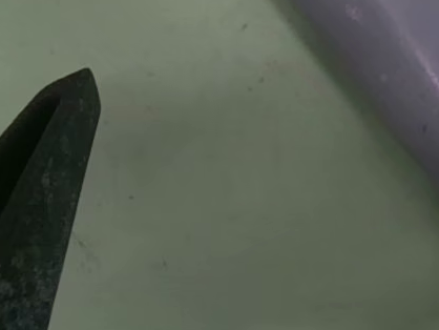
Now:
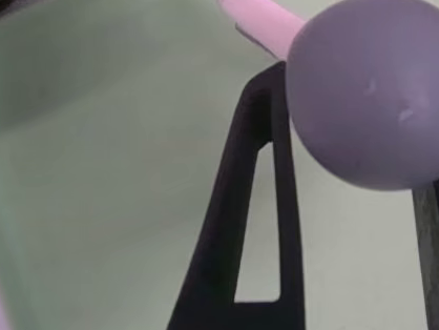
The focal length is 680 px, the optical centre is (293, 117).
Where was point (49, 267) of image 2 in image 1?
out of view
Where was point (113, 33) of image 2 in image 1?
out of view
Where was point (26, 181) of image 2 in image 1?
out of view
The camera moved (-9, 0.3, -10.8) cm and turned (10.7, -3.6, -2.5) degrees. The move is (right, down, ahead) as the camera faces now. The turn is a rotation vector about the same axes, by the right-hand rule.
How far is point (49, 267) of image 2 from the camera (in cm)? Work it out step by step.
Match in image 1: out of view, so can't triangulate
Depth ≈ 26.7 cm
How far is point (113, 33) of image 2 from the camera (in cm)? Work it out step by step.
Match in image 1: out of view, so can't triangulate
Depth ≈ 26.9 cm
